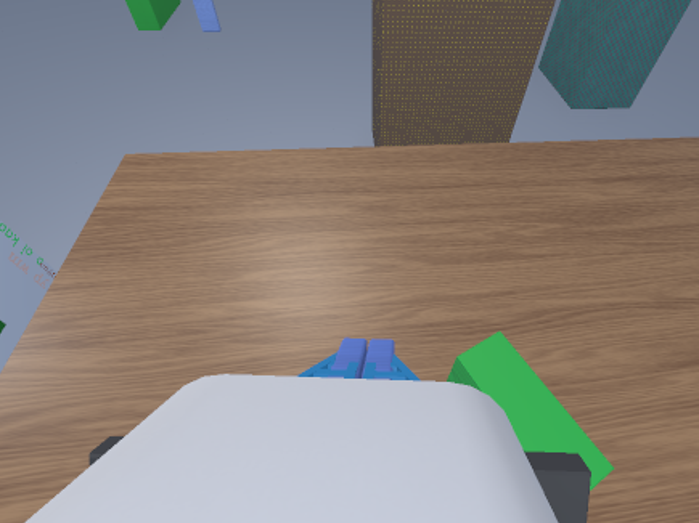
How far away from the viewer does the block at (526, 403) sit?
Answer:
The depth of the block at (526, 403) is 195 mm.
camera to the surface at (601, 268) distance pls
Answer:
The surface at (601, 268) sits 297 mm from the camera.
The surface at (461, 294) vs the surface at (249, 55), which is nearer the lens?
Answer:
For the surface at (461, 294) versus the surface at (249, 55), closer to the camera is the surface at (461, 294).
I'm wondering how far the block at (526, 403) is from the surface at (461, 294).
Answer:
The estimated distance from the block at (526, 403) to the surface at (461, 294) is 108 mm.
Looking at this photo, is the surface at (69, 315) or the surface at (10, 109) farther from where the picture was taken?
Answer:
In this photo, of the surface at (69, 315) and the surface at (10, 109), the more distant one is the surface at (10, 109).
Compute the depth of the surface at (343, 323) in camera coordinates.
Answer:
The scene depth at the surface at (343, 323) is 283 mm.
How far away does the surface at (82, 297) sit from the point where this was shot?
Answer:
From where the picture was taken, the surface at (82, 297) is about 310 mm away.
